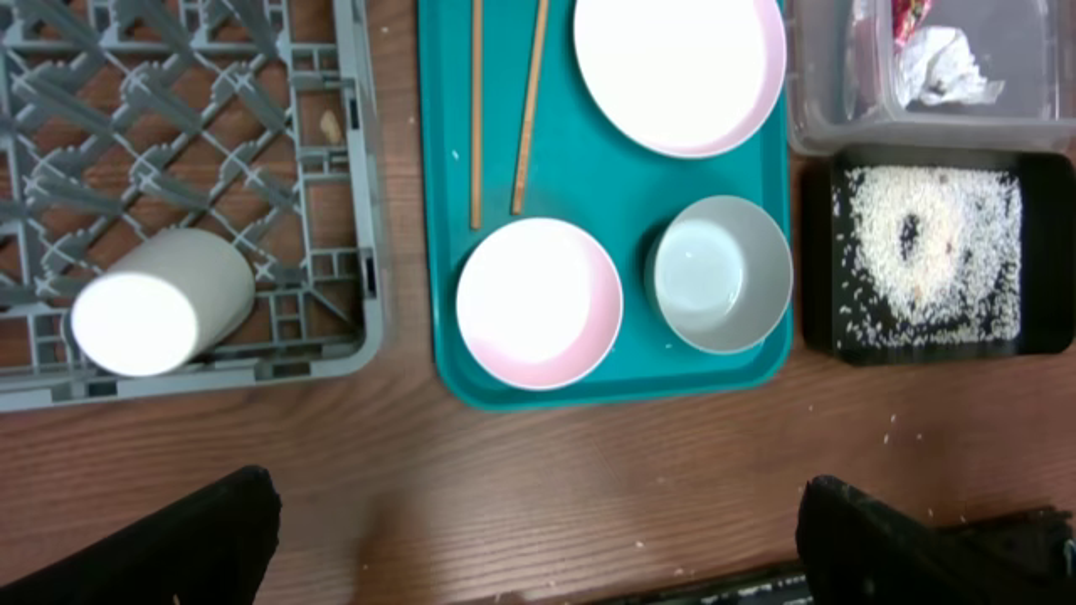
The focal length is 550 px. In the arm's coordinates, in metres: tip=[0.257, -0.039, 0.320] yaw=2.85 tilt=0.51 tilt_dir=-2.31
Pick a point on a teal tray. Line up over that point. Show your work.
Teal tray: pixel (607, 185)
Going straight down, the gripper lands at: (436, 347)
Error right in the picture ≈ 0.135 m
Error up in the picture ≈ 0.128 m
Picture right, in the arm's axes = (cos(yaw), sin(yaw)) = (cos(2.85), sin(2.85)) = (-0.958, 0.287)
Picture up, in the arm's axes = (-sin(yaw), cos(yaw)) = (-0.287, -0.958)
Move = error right × picture right + error up × picture up = 0.135 × (-0.958, 0.287) + 0.128 × (-0.287, -0.958) = (-0.166, -0.084) m
New position = tip + move = (0.257, -0.039) + (-0.166, -0.084) = (0.091, -0.123) m
Length of the move = √((-0.166)² + (-0.084)²) = 0.186 m
Already lined up (within 0.02 m)? 0.186 ≥ 0.02, so no
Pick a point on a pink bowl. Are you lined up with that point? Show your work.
Pink bowl: pixel (540, 296)
Going straight down, the gripper lands at: (436, 347)
Error right in the picture ≈ 0.076 m
Error up in the picture ≈ 0.038 m
Picture right, in the arm's axes = (cos(yaw), sin(yaw)) = (cos(2.85), sin(2.85)) = (-0.958, 0.287)
Picture up, in the arm's axes = (-sin(yaw), cos(yaw)) = (-0.287, -0.958)
Move = error right × picture right + error up × picture up = 0.076 × (-0.958, 0.287) + 0.038 × (-0.287, -0.958) = (-0.084, -0.015) m
New position = tip + move = (0.257, -0.039) + (-0.084, -0.015) = (0.173, -0.054) m
Length of the move = √((-0.084)² + (-0.015)²) = 0.085 m
Lined up (within 0.02 m)? 0.085 ≥ 0.02, so no
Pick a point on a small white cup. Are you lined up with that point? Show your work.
Small white cup: pixel (170, 301)
Going straight down, the gripper lands at: (436, 347)
Error right in the picture ≈ -0.137 m
Error up in the picture ≈ 0.032 m
Picture right, in the arm's axes = (cos(yaw), sin(yaw)) = (cos(2.85), sin(2.85)) = (-0.958, 0.287)
Picture up, in the arm's axes = (-sin(yaw), cos(yaw)) = (-0.287, -0.958)
Move = error right × picture right + error up × picture up = -0.137 × (-0.958, 0.287) + 0.032 × (-0.287, -0.958) = (0.122, -0.070) m
New position = tip + move = (0.257, -0.039) + (0.122, -0.070) = (0.379, -0.109) m
Length of the move = √(0.122² + (-0.070)²) = 0.141 m
Lined up (within 0.02 m)? 0.141 ≥ 0.02, so no
